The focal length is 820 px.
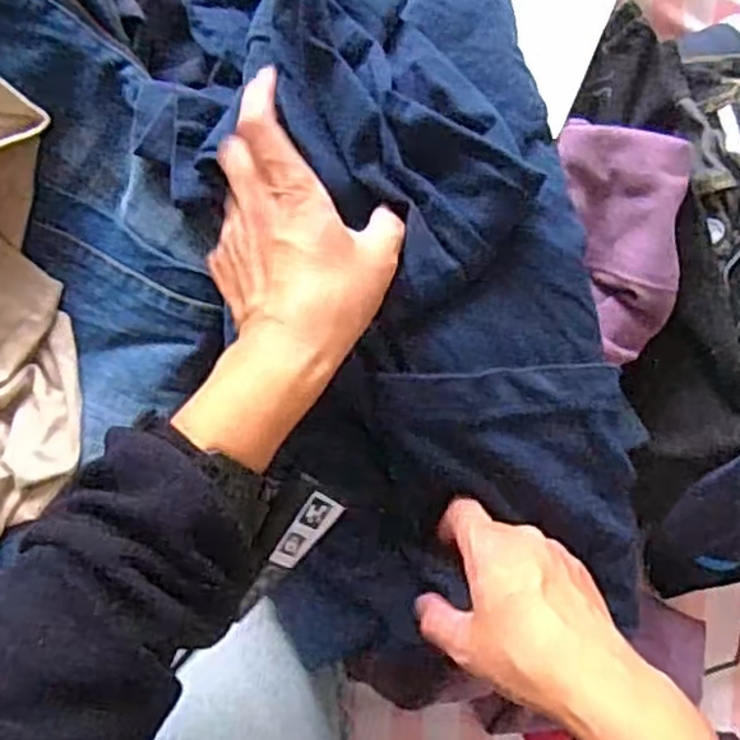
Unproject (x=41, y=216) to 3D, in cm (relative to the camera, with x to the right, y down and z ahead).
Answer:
(-19.4, -9.2, 48.3)

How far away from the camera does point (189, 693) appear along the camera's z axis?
1.443 feet

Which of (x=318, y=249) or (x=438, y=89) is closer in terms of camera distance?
(x=318, y=249)

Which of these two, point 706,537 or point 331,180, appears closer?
point 331,180

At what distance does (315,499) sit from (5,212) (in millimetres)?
261

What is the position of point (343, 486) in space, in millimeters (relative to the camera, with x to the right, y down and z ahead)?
(-13, 60, 440)

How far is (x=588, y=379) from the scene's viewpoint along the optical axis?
42.4 cm

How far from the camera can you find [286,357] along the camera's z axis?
1.132 ft

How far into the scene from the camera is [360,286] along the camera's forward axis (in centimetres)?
36.3

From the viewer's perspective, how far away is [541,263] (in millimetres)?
408

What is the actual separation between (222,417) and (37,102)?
24.4 cm

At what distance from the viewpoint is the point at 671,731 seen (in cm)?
33.8

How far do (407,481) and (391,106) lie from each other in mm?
193

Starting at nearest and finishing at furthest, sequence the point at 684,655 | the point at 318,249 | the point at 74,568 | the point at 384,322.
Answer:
1. the point at 74,568
2. the point at 318,249
3. the point at 384,322
4. the point at 684,655

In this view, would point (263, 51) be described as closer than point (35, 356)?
Yes

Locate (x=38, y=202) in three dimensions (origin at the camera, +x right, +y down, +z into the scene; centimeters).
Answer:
(-19.5, -10.0, 48.0)

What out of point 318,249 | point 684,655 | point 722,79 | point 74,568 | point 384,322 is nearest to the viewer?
point 74,568

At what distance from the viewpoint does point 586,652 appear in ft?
1.20

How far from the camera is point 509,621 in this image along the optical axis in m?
0.38

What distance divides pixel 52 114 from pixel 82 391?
16.0 cm

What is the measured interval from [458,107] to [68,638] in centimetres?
28.8

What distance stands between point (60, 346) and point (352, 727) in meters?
0.32

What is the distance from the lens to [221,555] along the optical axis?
1.069 feet
